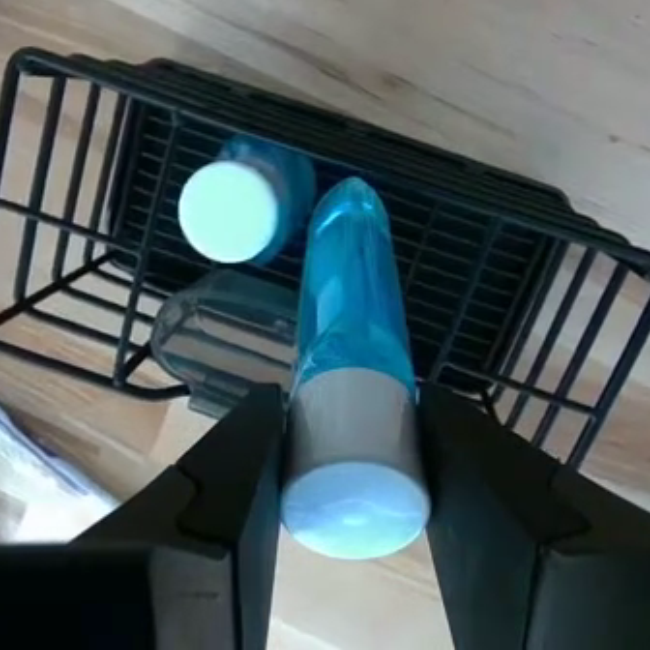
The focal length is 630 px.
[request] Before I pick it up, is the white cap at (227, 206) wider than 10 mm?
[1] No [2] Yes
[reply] 2
